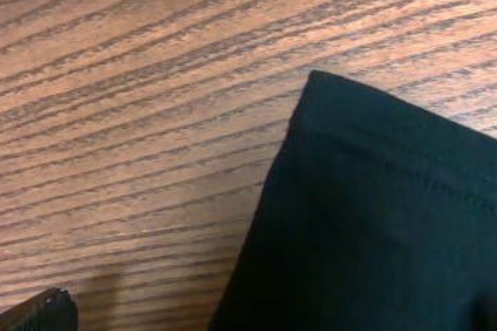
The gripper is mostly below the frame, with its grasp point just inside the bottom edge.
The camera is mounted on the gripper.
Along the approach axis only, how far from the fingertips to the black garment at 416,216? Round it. 3 cm
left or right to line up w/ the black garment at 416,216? right
